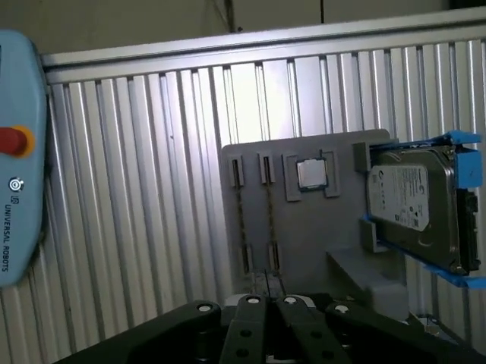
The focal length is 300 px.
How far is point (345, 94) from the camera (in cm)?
36.6
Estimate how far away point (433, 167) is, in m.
0.237
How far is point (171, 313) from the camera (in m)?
0.102
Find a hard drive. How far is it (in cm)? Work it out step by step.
Pixel: (422, 205)
Opposite edges: (422, 260), (425, 142)
Size in pixels = √((425 − 422)² + (260 − 142)²) = 118 px
Actual size ≈ 10.4 cm
Depth = focal length × actual size ÷ size in pixels = 300 × 10.4 ÷ 118 = 26.4 cm
